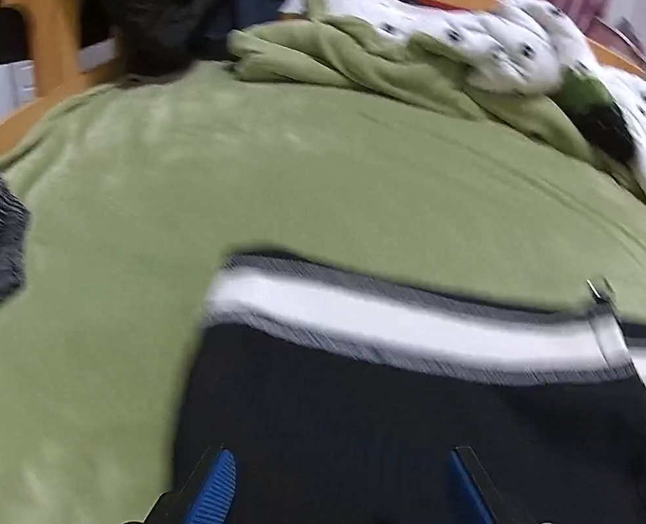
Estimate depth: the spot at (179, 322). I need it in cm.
Looks like 24.1 centimetres.

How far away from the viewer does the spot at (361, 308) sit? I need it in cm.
Maybe 21.9 centimetres.

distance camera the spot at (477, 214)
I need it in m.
Its depth is about 0.393 metres.

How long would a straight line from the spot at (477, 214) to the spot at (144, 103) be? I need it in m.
That's roughly 0.504 metres.

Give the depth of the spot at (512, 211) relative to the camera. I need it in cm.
Around 41.4 centimetres.

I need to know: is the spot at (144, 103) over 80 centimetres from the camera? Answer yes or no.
No.

